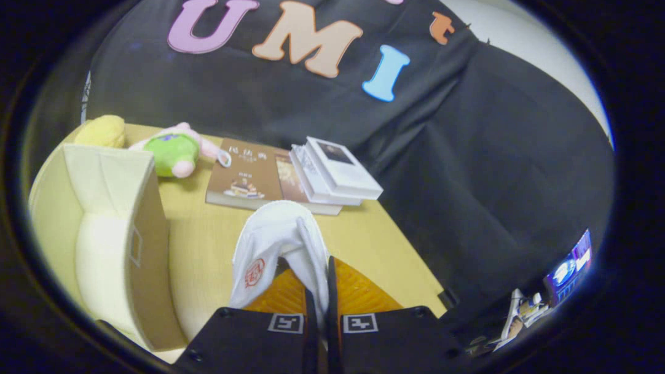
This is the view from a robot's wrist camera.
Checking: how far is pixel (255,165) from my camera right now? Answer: About 527 mm.
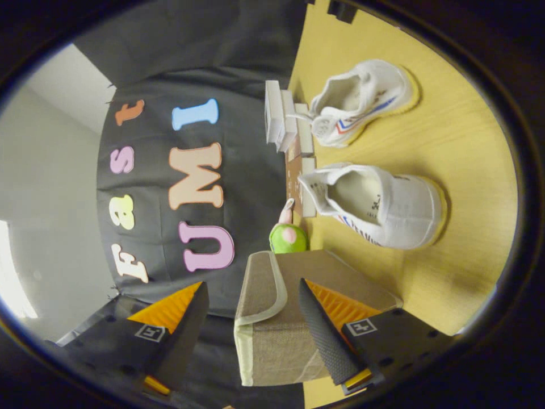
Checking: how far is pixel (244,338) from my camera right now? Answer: About 116 mm.
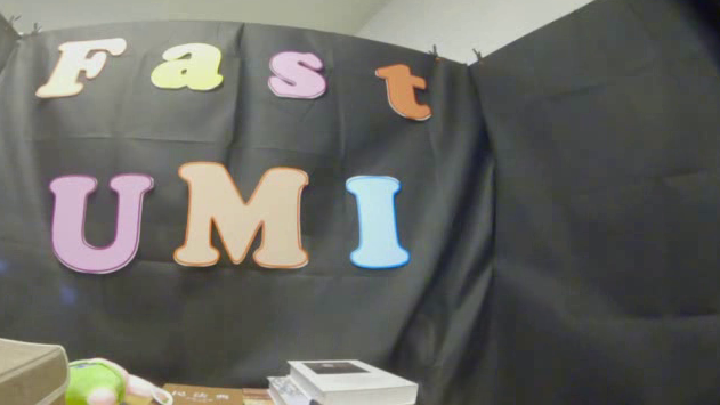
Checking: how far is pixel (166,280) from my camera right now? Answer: About 895 mm.
